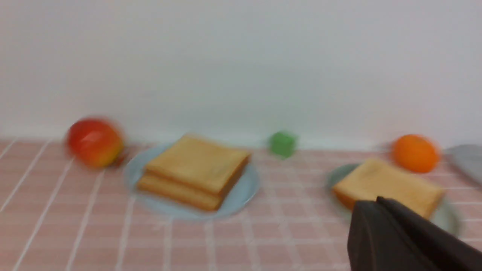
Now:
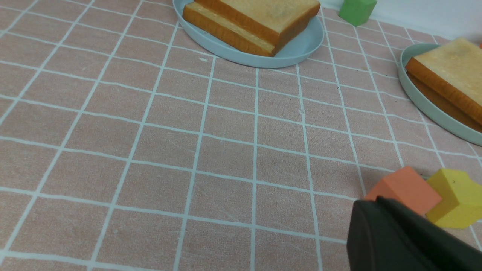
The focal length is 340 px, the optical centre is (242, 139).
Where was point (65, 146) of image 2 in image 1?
out of view
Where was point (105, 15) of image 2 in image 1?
[65, 205]
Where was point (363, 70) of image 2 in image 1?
[299, 201]
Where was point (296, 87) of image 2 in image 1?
[243, 232]
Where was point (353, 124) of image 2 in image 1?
[298, 258]
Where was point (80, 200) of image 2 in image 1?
out of view
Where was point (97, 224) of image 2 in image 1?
out of view
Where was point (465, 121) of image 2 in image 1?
hidden
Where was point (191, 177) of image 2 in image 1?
out of view
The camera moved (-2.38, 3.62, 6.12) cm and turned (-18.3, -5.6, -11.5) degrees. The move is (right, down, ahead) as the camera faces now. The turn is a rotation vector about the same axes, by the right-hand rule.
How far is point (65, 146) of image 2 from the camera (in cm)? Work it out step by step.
Match in image 1: out of view, so can't triangulate
Estimated depth ≈ 22.7 cm
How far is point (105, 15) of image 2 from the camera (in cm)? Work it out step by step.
Match in image 1: (65, 205)
Lens distortion: small
With the camera's turn undone = (65, 205) rotated by (18.3, 5.6, 11.5) degrees = (106, 63)
Parallax in y = 63 − 15 = 48 px
Pixels from centre = 63 − 139 = -76 px
Depth = (focal length × move down − pixels from centre × move ahead) / parallax = (340 × 3.62 − (-76) × 6.12) / 48 = (1230.8 − (-465.12)) / 48 = 1695.92 / 48 = 35.3 cm
